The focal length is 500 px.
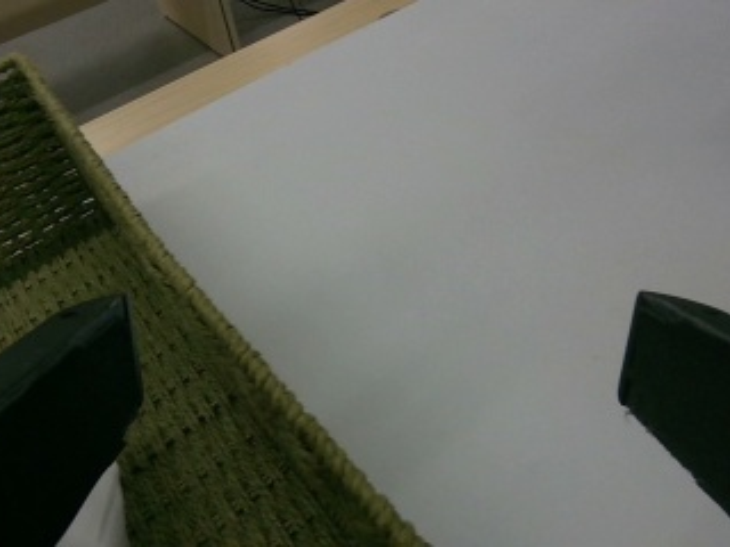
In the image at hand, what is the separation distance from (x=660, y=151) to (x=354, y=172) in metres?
0.217

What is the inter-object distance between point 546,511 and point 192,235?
269 mm

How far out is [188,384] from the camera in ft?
0.852

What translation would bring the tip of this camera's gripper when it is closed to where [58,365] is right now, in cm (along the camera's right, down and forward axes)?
(-4.6, 0.5, -4.8)

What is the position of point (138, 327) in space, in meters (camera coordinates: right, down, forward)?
(-0.134, 0.032, 0.285)

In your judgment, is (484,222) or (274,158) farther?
(274,158)

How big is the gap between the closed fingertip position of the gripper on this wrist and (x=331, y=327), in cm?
17.8

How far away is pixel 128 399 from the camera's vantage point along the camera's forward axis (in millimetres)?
84

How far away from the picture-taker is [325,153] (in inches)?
15.14

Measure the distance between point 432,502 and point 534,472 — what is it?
0.164 feet

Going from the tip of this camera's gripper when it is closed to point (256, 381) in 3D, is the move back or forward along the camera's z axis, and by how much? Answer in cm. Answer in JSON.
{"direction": "forward", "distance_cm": 2.0}

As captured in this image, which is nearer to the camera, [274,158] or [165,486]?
[165,486]

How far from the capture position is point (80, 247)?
0.325 meters

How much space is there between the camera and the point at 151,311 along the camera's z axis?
29.0 cm

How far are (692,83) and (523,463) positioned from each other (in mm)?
347

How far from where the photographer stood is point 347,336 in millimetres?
284

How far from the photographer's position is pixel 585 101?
400mm

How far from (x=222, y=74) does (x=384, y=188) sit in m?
0.273

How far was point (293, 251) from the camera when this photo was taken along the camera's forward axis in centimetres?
32.6

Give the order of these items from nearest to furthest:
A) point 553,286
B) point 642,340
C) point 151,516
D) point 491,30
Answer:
point 642,340
point 151,516
point 553,286
point 491,30

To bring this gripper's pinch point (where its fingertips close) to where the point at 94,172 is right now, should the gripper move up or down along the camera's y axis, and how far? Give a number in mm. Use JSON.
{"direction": "up", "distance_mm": 48}

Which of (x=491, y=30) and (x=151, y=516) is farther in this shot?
(x=491, y=30)

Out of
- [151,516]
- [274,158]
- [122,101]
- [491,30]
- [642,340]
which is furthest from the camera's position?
[122,101]

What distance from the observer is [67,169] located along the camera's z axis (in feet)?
1.032

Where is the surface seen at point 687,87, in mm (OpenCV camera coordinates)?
(253, -146, 400)

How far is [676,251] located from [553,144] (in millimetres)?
116

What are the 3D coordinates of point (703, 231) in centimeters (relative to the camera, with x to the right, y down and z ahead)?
(20.8, -2.6, 31.3)
